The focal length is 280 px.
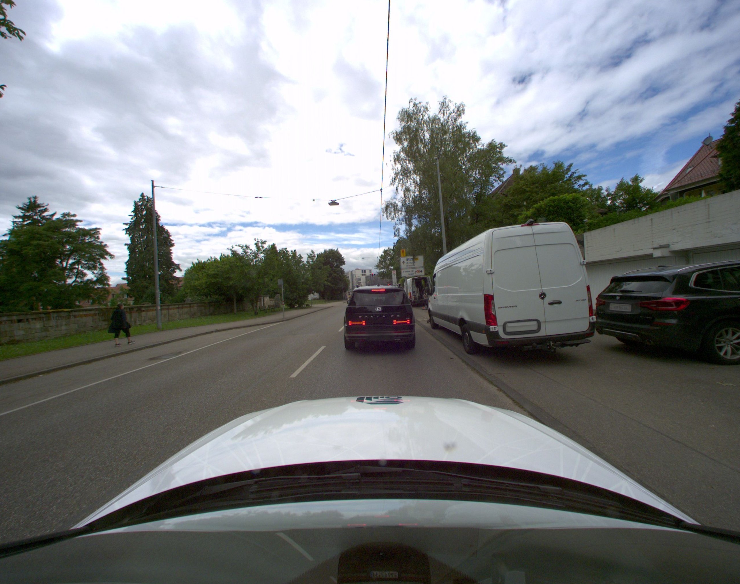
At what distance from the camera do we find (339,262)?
61065 mm

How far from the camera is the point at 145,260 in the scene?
148 feet

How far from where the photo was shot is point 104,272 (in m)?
44.1

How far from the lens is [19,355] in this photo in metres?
9.38

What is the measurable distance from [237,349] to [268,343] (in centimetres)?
98

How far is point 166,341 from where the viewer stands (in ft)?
38.3

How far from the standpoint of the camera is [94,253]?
4120 cm

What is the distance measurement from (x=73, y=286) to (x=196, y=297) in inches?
1154

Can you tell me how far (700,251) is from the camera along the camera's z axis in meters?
8.28

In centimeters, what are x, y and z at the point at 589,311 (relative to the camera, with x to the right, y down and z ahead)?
(400, 36, 500)

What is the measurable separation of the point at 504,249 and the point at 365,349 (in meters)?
3.76

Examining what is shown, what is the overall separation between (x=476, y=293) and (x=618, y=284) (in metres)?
3.12

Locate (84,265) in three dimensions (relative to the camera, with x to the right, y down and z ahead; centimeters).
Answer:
(-4471, -405, 4458)

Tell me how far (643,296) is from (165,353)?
12.5 metres

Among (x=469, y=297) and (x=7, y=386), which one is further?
(x=7, y=386)

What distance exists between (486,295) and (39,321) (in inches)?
736

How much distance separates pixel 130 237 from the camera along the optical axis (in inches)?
1778

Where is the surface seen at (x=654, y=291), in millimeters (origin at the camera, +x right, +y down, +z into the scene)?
(4910, -14, 4719)

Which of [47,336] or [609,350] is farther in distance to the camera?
[47,336]

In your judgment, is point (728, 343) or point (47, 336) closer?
point (728, 343)

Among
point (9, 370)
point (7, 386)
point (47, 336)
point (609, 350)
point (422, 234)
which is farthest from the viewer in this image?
point (422, 234)

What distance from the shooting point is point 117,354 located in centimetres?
946

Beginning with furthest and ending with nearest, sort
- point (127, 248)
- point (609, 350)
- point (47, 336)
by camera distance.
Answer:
point (127, 248) → point (47, 336) → point (609, 350)
